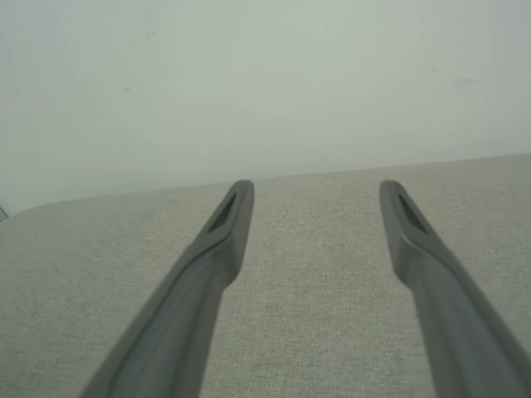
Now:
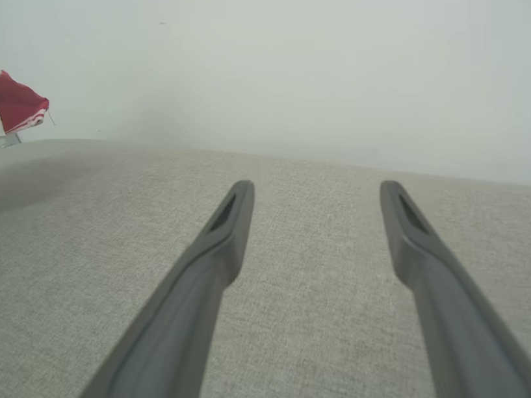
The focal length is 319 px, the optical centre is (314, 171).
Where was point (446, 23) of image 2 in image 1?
[353, 51]
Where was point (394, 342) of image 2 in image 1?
[329, 281]
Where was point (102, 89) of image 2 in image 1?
[80, 153]
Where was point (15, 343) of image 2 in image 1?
[67, 344]
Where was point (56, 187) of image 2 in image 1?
[64, 240]
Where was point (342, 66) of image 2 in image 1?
[282, 97]
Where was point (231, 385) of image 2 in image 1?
[225, 328]
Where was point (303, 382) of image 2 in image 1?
[271, 316]
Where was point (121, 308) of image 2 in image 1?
[140, 305]
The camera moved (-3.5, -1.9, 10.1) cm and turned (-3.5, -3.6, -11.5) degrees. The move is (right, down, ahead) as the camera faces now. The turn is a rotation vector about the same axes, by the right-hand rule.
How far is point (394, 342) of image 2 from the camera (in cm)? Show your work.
In image 1: (329, 281)
Lens distortion: small
Corrected for the turn = (329, 281) rotated by (3.5, 3.6, 11.5) degrees = (329, 263)
Disparity in y = 263 - 342 = -79 px
Pixels from centre = 263 - 171 = 92 px
Depth = (focal length * move down - pixels from centre * move ahead) / disparity = (319 * (-1.9) - 92 * 10.1) / (-79) = (-606.1 - 929.2) / (-79) = -1535.3 / (-79) = 19.4 cm
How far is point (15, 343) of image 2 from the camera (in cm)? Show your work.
In image 1: (67, 344)
Lens distortion: too large to triangulate
Depth by eye ≈ 19.6 cm
